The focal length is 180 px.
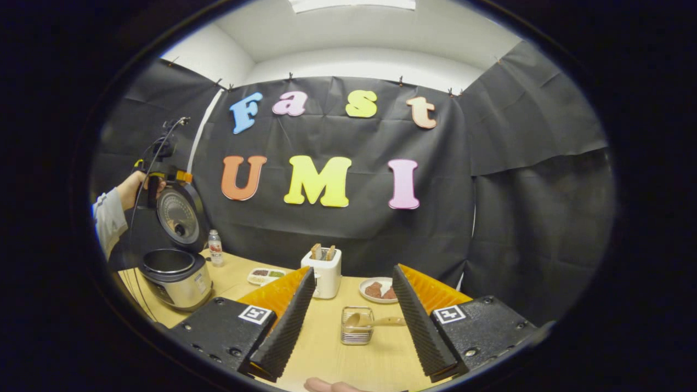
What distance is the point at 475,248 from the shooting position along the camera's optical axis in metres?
0.811

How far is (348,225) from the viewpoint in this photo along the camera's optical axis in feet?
3.003

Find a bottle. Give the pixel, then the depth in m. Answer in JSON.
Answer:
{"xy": [215, 247], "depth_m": 0.599}

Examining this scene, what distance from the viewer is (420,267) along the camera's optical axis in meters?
0.886

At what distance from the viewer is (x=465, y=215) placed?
89.1cm

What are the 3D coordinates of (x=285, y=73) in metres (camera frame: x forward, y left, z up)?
(0.997, 0.490, 1.083)

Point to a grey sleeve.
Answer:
[107, 218]

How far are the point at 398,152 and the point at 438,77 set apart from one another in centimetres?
103.3

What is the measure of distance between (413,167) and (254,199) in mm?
929

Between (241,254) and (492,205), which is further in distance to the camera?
(241,254)

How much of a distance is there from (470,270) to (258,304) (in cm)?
116.3

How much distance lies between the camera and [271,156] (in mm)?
955

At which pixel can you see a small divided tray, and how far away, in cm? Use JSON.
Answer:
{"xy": [265, 276], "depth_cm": 62.8}

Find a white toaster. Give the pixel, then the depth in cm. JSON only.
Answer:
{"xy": [325, 273], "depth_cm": 52.8}

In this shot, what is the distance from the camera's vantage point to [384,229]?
912 mm

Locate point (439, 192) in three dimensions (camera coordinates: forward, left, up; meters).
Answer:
(0.928, -0.525, 0.023)

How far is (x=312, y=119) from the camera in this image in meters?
0.981

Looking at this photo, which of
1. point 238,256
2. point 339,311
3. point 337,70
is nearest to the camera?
point 339,311

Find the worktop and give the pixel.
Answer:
(350, 349)

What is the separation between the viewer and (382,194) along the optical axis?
0.932 meters

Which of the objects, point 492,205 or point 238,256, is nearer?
point 492,205

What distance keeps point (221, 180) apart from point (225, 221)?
296mm

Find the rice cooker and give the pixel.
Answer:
(177, 276)
